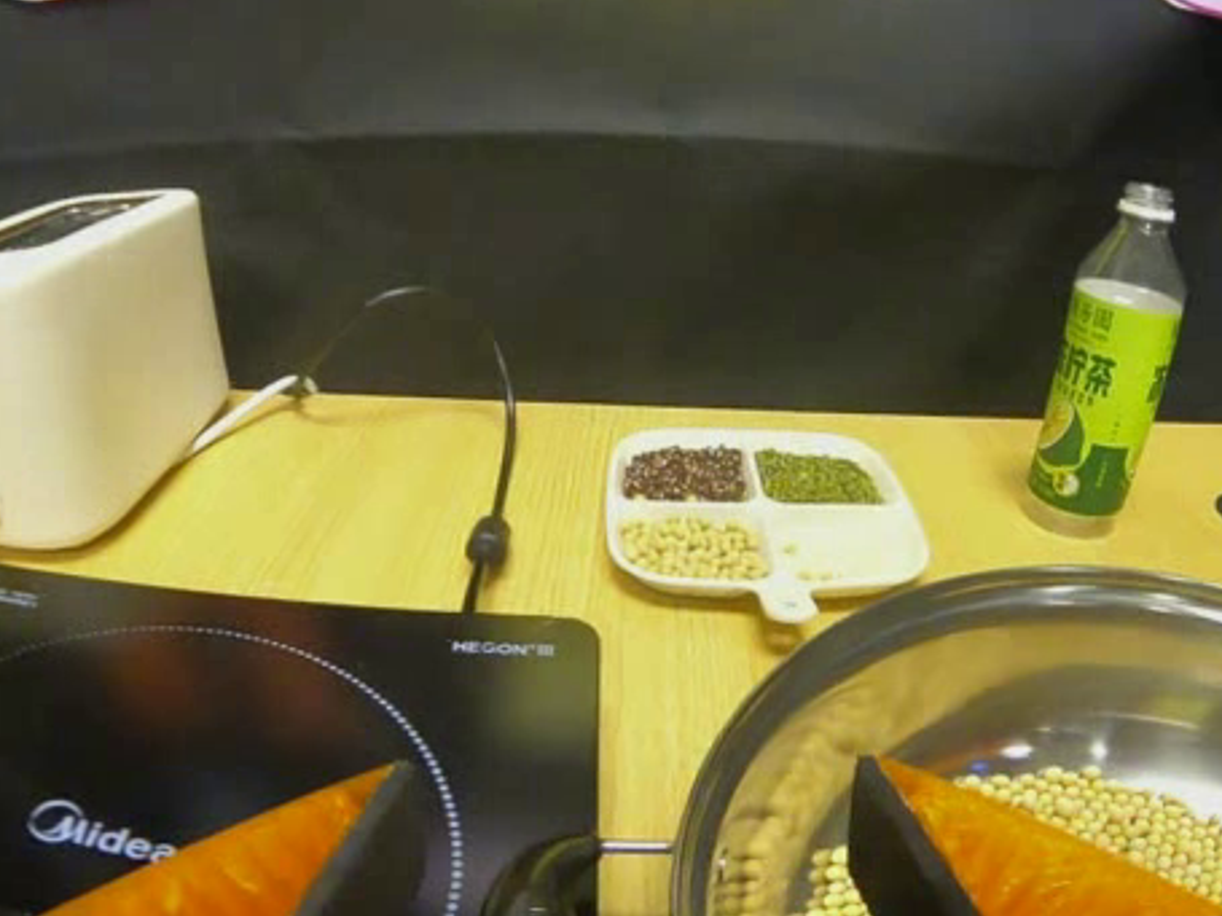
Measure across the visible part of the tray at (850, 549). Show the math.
Real size: about 14.3 cm
Opposite edges: (606, 515), (925, 537)
Size in the image = sqrt((925 - 606)^2 + (537 - 515)^2) = 320 px
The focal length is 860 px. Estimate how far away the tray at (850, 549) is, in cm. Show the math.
Distance from the camera = focal length * real size / size in the image = 860 * 14.3 / 320 = 38.4 cm
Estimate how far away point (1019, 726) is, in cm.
23.9
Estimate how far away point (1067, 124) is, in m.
0.574
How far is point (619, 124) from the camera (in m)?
0.572
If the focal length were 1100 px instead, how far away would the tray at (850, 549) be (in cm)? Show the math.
Distance from the camera = focal length * real size / size in the image = 1100 * 14.3 / 320 = 49.2 cm
